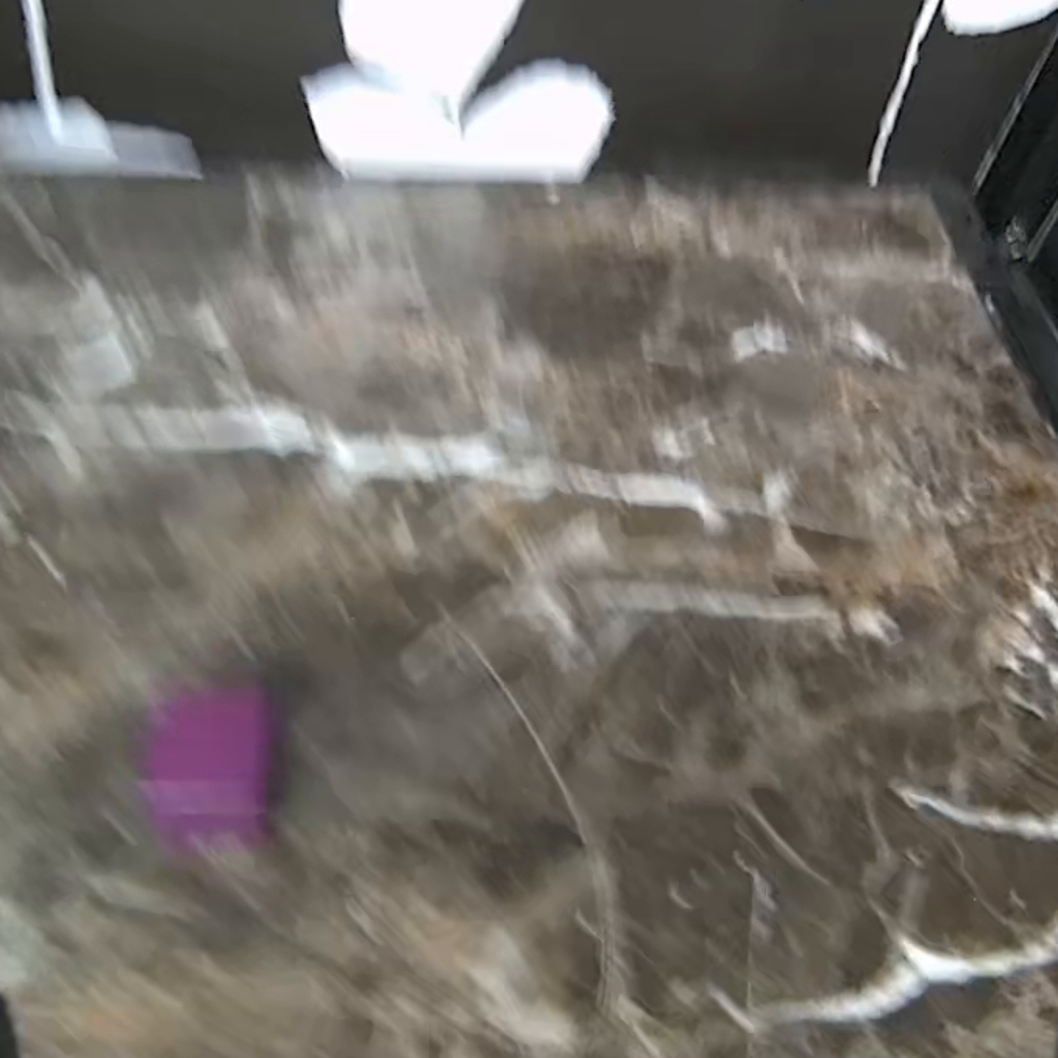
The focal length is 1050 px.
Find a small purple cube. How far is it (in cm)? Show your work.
Location: (205, 781)
Edge pixels: (142, 774), (272, 765)
Apparent size = √((272 - 142)² + (774 - 765)²) = 130 px
Real size ≈ 3.2 cm
Depth = focal length · real size / apparent size = 1050 · 3.2 / 130 = 25.8 cm
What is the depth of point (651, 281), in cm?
44.5
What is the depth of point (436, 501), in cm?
36.2
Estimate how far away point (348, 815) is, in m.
0.295
